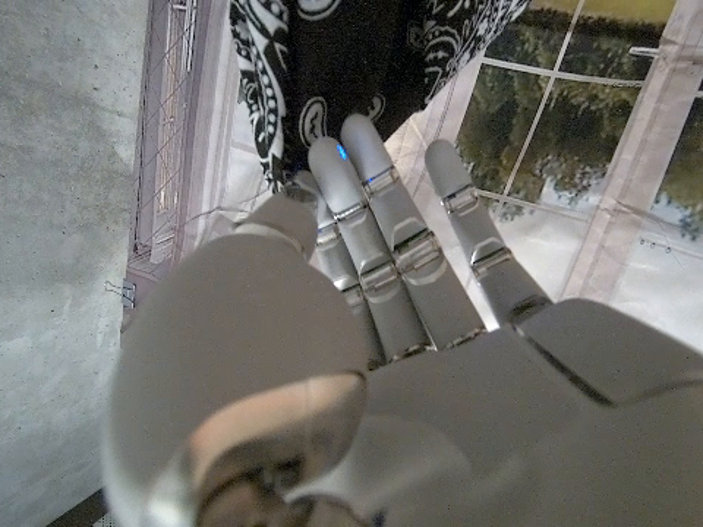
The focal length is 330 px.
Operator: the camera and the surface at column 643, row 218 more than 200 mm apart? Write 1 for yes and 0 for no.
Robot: 1
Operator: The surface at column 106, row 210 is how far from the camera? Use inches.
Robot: 29.4 in or so.
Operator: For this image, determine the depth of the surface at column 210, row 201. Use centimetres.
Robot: Around 59.3 cm.
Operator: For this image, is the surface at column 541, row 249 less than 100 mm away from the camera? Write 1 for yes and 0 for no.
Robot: 0
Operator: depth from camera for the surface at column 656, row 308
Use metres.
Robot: The camera is 0.262 m from the surface at column 656, row 308.
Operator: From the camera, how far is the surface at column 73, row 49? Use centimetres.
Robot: It's roughly 59.7 cm from the lens.
